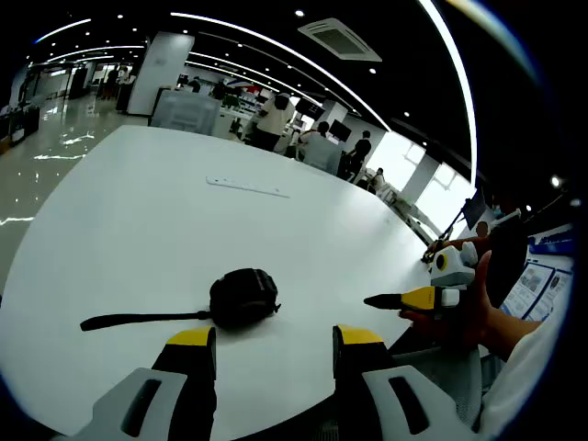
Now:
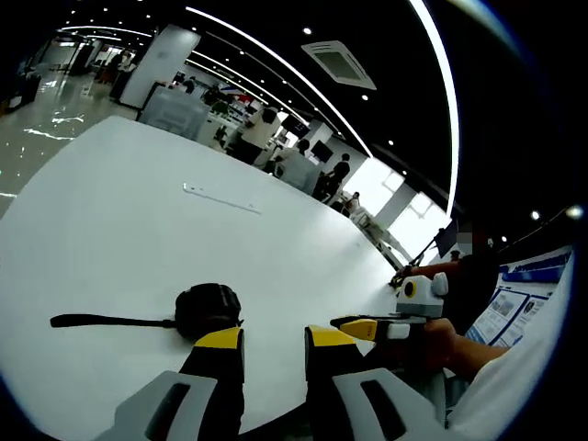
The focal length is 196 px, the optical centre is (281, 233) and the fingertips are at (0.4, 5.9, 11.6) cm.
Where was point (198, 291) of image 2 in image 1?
[233, 278]
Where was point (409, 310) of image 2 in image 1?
[443, 282]
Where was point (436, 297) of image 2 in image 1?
[467, 265]
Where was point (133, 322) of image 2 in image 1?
[167, 316]
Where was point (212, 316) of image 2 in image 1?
[249, 302]
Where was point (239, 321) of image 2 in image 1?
[276, 306]
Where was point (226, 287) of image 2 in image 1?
[261, 271]
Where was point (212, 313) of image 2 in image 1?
[249, 299]
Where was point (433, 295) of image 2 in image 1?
[463, 263]
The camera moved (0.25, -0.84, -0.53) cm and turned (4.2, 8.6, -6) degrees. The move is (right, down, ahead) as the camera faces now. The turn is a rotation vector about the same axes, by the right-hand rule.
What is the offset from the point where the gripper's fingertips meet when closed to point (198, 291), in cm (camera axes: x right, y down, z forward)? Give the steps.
In image 1: (233, 278)
Lens distortion: small
With the camera's turn undone = (233, 278) rotated by (-4.2, -8.6, 6) degrees = (193, 289)
Shift in x = 193 - 198 = -5 px, too small to triangulate
Depth ~ 22.0 cm
Right of the camera ~ -10.3 cm
Down from the camera ~ 7.2 cm
Offset = (right, down, depth) - fingertips = (-10.3, 7.2, 22.0) - (0.4, 5.9, 11.6) = (-10.7, 1.3, 10.4) cm
Would closing now pinch that exact spot? no
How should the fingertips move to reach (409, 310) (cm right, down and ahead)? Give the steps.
In image 1: (443, 282)
Lens distortion: too large to triangulate
Depth ~ 24.1 cm
Right of the camera ~ 19.9 cm
Down from the camera ~ 12.0 cm
Offset = (right, down, depth) - fingertips = (19.9, 12.0, 24.1) - (0.4, 5.9, 11.6) = (19.5, 6.1, 12.5) cm
Would closing now pinch that exact spot? no
